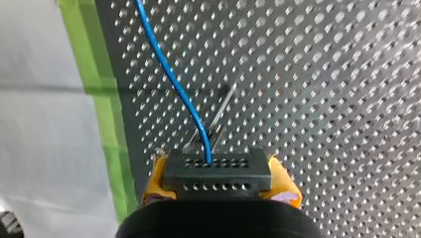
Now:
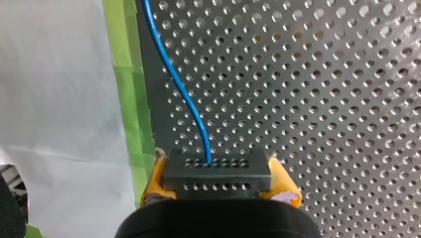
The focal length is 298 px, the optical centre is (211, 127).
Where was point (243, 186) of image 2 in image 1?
moved
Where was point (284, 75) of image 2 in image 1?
hidden
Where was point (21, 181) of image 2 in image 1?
[18, 224]
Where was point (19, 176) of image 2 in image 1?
[16, 220]
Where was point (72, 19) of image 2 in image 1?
[69, 109]
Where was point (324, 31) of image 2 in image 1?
[266, 135]
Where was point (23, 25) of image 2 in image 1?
[26, 109]
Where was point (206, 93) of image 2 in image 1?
hidden
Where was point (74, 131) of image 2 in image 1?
[68, 191]
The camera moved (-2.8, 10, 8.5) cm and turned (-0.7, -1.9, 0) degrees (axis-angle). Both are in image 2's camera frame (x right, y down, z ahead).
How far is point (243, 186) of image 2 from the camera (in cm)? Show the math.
Same point in image 1: it moved, so can't triangulate
Depth ≈ 12.0 cm
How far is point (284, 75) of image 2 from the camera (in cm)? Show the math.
Same point in image 1: hidden, so can't triangulate
Depth ≈ 32.3 cm
